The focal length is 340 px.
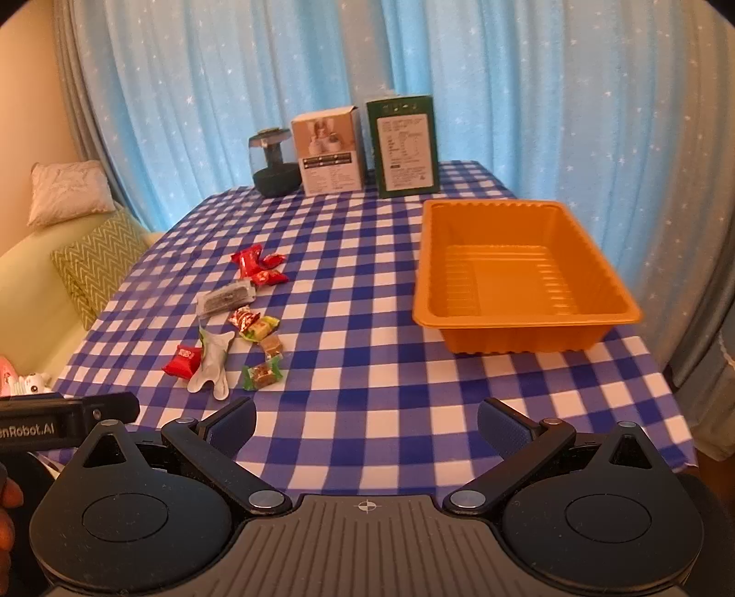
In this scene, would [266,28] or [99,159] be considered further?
[99,159]

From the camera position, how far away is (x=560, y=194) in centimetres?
84.0

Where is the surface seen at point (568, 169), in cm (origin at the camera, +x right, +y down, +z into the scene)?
(57.2, -41.2, 78.0)

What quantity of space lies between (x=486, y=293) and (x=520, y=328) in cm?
12.5

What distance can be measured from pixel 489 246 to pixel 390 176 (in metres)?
0.271

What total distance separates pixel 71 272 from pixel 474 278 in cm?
143.2

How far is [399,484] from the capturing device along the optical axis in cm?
23.4

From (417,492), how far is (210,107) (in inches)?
50.48

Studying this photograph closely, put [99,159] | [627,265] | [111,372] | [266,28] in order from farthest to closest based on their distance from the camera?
1. [99,159]
2. [627,265]
3. [266,28]
4. [111,372]

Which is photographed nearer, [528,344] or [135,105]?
[528,344]

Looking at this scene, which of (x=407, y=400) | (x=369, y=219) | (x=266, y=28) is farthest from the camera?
(x=266, y=28)

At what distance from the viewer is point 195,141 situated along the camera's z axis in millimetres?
1052

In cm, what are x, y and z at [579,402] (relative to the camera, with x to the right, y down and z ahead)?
(19.3, 7.7, 25.8)

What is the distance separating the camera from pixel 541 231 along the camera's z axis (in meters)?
0.448

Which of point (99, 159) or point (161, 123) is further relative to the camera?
point (99, 159)

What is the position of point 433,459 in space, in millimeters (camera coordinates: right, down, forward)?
(54, 111, 249)

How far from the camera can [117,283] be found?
112.5cm

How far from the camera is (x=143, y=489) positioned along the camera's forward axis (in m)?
0.051

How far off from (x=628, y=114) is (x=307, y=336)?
994mm

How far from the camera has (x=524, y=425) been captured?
9.1cm

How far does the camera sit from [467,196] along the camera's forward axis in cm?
63.1

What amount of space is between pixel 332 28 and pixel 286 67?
186mm

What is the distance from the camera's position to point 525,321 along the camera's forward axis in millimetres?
263
